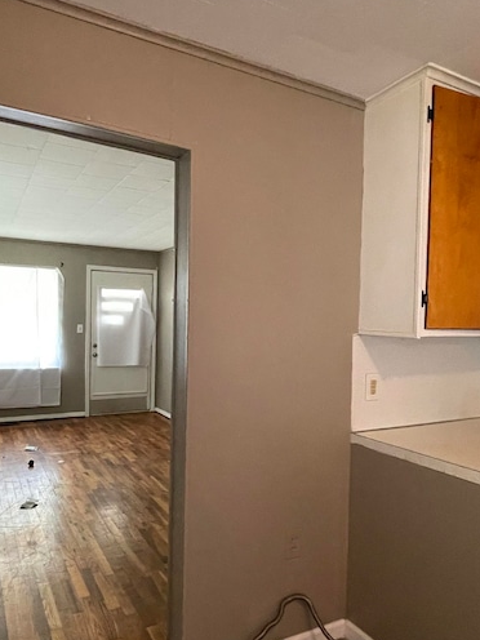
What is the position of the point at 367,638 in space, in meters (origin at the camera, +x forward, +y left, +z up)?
(1.90, -0.52, -1.34)

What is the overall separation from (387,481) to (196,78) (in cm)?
174

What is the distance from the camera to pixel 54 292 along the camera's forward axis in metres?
5.64

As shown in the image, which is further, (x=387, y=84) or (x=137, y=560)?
(x=137, y=560)

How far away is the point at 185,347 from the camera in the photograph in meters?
1.58

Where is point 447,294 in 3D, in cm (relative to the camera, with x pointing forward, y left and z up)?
(185, -79, 10)

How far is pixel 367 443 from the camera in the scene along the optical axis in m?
1.95

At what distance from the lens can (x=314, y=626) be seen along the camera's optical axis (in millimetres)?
1906

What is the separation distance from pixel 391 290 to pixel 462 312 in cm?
29

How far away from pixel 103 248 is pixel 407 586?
535 cm

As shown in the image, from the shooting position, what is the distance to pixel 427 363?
2276mm

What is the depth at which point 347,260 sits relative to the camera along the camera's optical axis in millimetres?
1997

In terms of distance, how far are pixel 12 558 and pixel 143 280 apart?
14.7 ft

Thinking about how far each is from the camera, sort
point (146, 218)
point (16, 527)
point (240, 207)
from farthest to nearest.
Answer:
point (146, 218) > point (16, 527) > point (240, 207)

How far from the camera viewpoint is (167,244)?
19.1 feet

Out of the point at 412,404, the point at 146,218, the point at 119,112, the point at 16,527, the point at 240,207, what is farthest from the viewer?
the point at 146,218

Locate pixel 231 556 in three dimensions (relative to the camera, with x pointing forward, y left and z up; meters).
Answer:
(1.68, 0.04, -0.92)

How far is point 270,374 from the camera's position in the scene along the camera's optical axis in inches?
69.7

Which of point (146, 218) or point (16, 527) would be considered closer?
point (16, 527)

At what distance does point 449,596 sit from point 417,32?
6.33ft

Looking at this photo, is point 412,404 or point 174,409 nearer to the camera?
point 174,409

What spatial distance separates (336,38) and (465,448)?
1.61m

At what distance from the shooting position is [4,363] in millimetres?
5307
